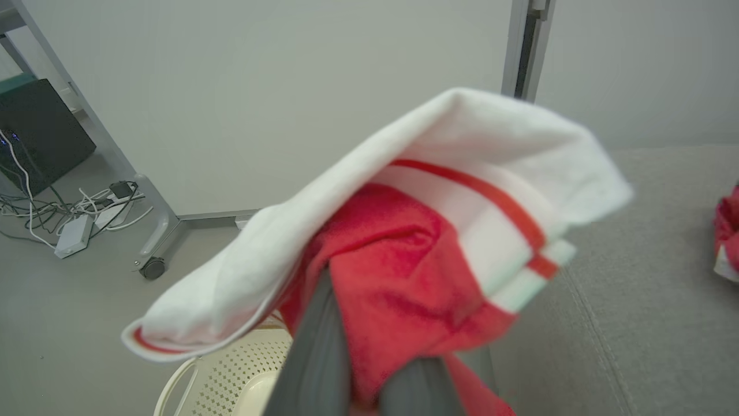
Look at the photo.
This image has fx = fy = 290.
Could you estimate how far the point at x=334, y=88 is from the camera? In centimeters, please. 62.4cm
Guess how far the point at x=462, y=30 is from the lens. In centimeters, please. 53.7cm
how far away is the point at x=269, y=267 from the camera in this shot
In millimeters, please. 75mm
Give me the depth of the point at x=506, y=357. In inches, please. 13.2in
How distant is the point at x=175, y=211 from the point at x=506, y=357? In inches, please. 38.8in
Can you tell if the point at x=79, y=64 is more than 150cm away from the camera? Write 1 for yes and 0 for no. 0
